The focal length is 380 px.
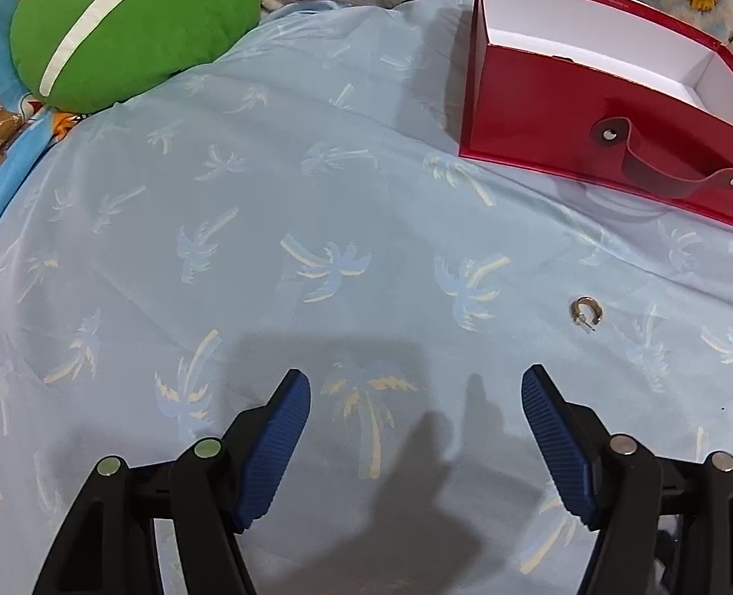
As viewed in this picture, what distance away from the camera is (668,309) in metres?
0.173

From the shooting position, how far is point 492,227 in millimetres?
209

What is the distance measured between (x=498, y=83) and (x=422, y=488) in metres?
0.223

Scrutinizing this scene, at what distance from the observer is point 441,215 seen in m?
0.215

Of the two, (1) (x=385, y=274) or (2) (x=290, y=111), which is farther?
(2) (x=290, y=111)

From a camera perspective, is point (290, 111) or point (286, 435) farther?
point (290, 111)

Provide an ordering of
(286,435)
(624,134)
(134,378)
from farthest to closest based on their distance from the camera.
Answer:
1. (624,134)
2. (134,378)
3. (286,435)

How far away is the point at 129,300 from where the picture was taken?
0.190m

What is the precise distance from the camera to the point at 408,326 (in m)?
0.179

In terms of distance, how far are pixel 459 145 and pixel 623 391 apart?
0.201 m

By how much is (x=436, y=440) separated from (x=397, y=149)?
0.192m

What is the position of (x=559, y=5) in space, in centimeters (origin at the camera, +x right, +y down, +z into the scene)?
(20.6, -32.7, 28.1)

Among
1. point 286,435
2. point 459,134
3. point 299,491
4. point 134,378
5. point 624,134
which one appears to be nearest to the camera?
point 286,435

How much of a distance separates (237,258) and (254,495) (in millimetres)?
154

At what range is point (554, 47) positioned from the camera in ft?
1.048

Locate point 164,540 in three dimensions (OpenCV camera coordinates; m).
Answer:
(-0.094, 0.110, 0.125)

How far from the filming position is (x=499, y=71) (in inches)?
7.18

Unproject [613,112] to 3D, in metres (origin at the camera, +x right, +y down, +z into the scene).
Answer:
(0.154, -0.117, 0.178)

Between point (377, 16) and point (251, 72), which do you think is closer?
point (251, 72)

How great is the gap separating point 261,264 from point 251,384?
0.222 ft

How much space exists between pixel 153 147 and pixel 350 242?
0.215 metres

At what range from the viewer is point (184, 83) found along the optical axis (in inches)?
13.26

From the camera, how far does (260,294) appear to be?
0.625ft
